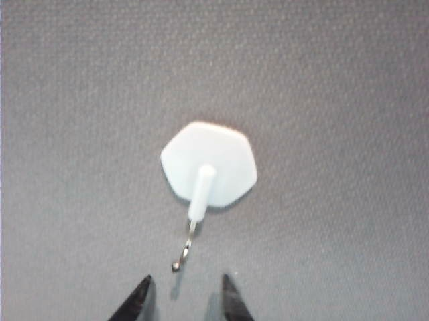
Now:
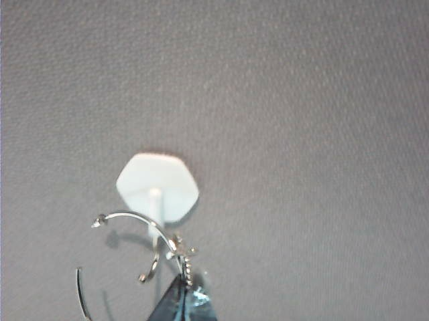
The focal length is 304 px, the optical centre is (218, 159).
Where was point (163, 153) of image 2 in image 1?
[225, 125]
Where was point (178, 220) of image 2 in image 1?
[223, 206]
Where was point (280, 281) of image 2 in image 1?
[321, 287]
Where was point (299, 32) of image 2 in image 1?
out of view
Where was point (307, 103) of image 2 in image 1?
[419, 88]
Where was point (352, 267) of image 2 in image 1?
[406, 281]
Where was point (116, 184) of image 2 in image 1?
[161, 154]
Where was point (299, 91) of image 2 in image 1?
[414, 73]
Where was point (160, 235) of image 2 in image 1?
[200, 221]
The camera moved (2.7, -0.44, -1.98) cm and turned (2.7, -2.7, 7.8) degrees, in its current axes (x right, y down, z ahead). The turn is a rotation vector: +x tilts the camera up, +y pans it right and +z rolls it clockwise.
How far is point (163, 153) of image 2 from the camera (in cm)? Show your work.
Same point in image 1: (225, 125)
Lens distortion: small
With the camera's turn undone = (225, 125) rotated by (-2.7, 2.7, -7.8) degrees = (236, 138)
Parallax in x = 236 − 163 = 73 px
Pixels from centre = 236 − 218 = 18 px
Depth = (focal length × move right − pixels from centre × move ahead) / parallax = (304 × 2.7 − 18 × (-1.98)) / 73 = (820.8 − (-35.64)) / 73 = 856.44 / 73 = 11.7 cm
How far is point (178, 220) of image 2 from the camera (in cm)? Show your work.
Same point in image 1: (223, 206)
Lens distortion: small
With the camera's turn undone = (223, 206) rotated by (-2.7, 2.7, -7.8) degrees = (245, 219)
Parallax in x = 245 − 178 = 67 px
Pixels from centre = 245 − 218 = 27 px
Depth = (focal length × move right − pixels from centre × move ahead) / parallax = (304 × 2.7 − 27 × (-1.98)) / 67 = (820.8 − (-53.46)) / 67 = 874.26 / 67 = 13.0 cm
